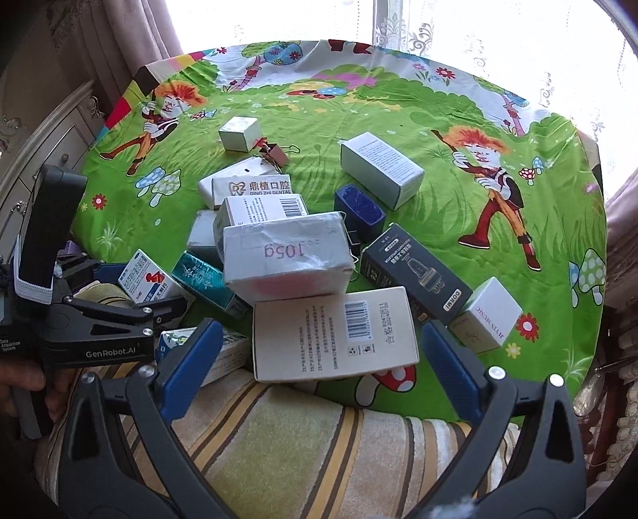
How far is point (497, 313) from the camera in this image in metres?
0.14

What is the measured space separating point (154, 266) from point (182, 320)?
0.06m

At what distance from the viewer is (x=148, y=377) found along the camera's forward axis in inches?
2.33

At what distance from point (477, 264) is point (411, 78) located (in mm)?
410

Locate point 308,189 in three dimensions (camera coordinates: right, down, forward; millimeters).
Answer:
(-16, -64, 262)

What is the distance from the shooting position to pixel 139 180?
0.977ft

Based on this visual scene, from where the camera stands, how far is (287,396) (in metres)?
0.15

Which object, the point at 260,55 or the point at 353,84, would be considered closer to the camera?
the point at 353,84

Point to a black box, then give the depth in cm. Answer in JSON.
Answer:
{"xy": [415, 274], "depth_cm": 16.6}

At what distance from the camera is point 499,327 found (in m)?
0.14

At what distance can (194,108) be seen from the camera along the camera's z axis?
1.356ft

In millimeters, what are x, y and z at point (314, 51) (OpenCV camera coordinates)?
(-21, -466, 445)

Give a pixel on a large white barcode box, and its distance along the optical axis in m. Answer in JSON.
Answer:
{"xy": [335, 333], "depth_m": 0.137}

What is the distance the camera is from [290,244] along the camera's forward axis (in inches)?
4.86

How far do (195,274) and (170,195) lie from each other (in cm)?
16.3

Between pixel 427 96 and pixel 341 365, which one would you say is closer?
pixel 341 365

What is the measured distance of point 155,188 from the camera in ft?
0.94

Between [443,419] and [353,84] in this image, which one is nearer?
[443,419]

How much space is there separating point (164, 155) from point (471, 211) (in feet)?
1.51
